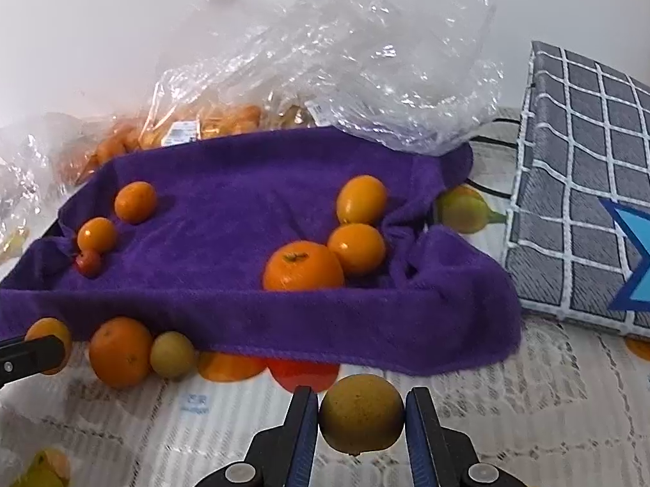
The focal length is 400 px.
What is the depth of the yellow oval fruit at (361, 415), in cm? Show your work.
Real span ≈ 2.4 cm
Edge pixels: (361, 374), (361, 452)
Span in pixels = 452 - 374 = 78 px
Depth = focal length · real span / span in pixels = 400 · 2.4 / 78 = 12.3 cm
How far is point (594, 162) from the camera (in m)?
0.26
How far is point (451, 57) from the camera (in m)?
0.28
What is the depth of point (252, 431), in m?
0.18
